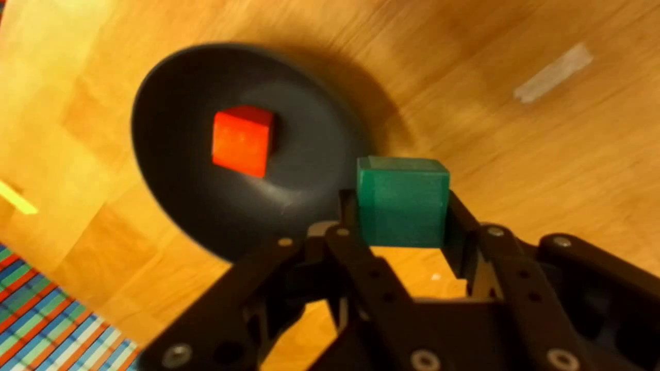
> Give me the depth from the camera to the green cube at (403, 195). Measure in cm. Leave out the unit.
15.1
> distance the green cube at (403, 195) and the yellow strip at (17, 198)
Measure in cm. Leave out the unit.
52.4
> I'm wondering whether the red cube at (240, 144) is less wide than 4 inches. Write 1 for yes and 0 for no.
1
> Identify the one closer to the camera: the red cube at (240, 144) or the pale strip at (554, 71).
pale strip
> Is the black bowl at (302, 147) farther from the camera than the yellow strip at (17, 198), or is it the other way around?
yellow strip
